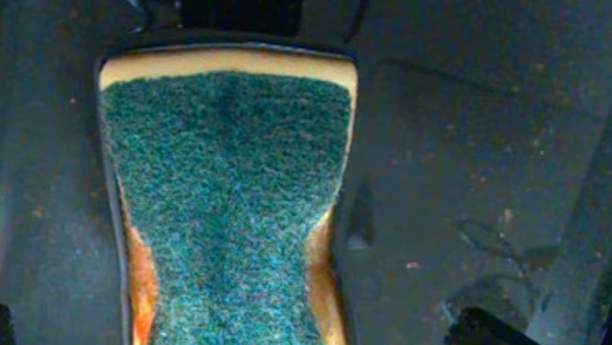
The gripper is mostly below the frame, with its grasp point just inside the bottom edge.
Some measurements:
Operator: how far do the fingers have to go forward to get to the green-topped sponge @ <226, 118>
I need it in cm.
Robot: ~2.7 cm
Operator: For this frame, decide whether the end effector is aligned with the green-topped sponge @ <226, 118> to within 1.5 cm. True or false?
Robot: False
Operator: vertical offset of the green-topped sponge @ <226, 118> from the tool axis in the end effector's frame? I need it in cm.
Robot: 3.0 cm up
